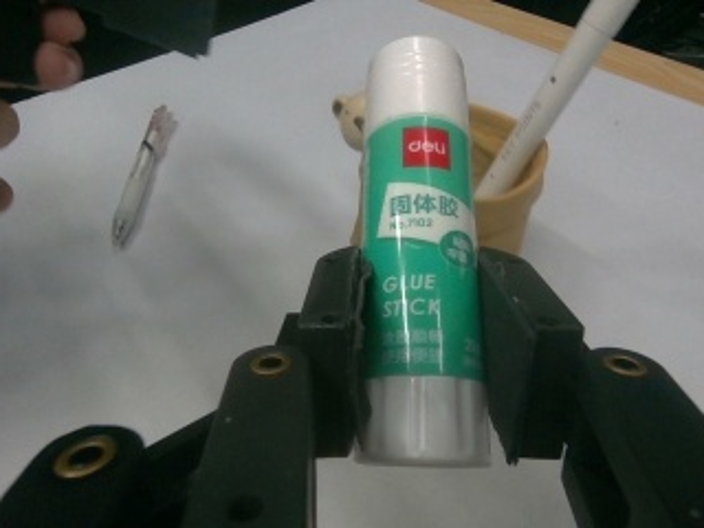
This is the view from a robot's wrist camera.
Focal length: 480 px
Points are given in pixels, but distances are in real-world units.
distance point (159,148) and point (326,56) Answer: 17.8 cm.
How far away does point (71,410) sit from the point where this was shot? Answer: 21.8 cm.
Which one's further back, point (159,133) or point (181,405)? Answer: Point (159,133).
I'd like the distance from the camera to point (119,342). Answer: 24.0 cm.
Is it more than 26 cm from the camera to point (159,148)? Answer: Yes.
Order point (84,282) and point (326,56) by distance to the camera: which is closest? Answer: Point (84,282).
